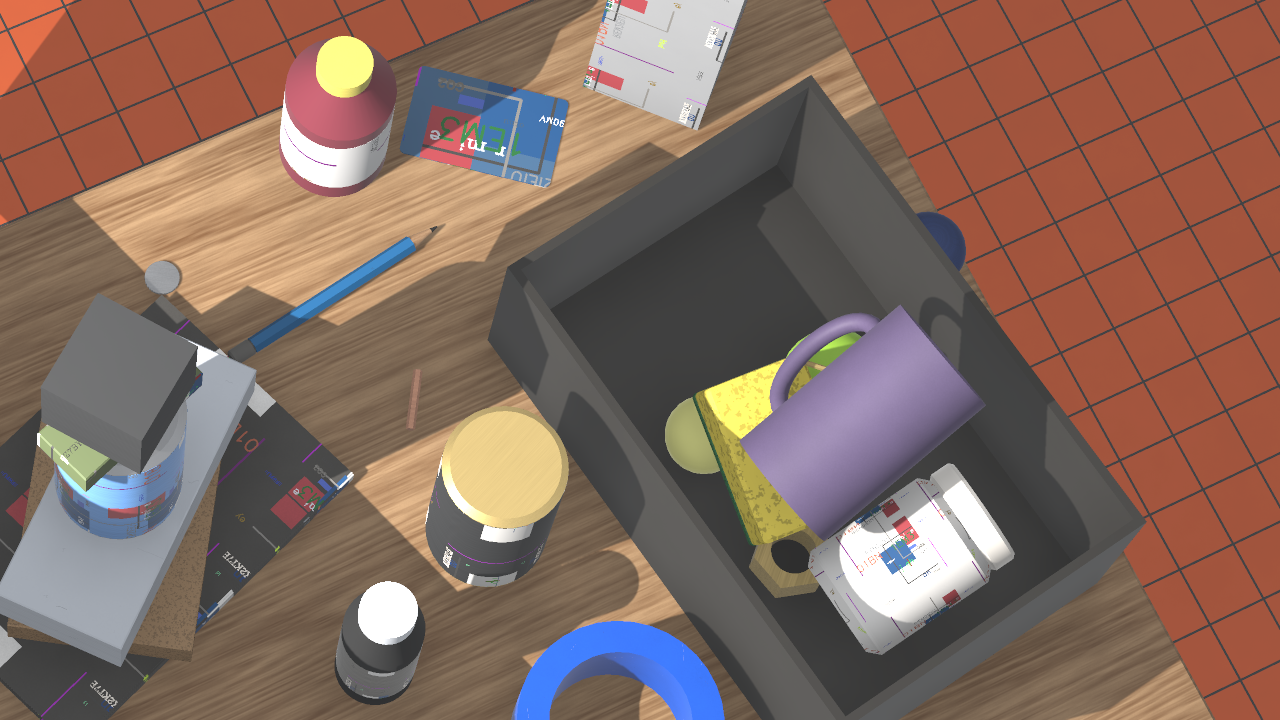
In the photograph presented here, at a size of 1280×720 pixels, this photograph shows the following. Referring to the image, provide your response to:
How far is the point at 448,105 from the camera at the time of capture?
8.077ft

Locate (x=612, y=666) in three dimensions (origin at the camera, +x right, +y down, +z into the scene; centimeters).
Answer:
(-1.5, 16.4, 235.3)

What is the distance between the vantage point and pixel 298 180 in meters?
2.43

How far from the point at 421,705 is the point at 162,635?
0.14 m

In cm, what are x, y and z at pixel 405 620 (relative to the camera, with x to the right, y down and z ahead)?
(-12.0, 13.3, 224.7)

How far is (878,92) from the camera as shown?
343.4 centimetres

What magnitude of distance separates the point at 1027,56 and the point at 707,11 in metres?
1.16

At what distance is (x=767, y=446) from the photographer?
89.44 inches

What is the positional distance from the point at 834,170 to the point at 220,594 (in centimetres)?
40.4

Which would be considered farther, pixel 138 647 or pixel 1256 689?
pixel 1256 689

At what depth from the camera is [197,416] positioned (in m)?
2.31

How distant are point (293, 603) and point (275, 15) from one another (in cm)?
111.0

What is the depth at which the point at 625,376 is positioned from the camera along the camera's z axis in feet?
7.95

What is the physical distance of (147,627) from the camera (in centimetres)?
231.3

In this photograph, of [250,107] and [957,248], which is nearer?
[957,248]

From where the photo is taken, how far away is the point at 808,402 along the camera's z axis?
7.459 ft

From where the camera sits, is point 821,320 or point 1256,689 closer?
point 821,320
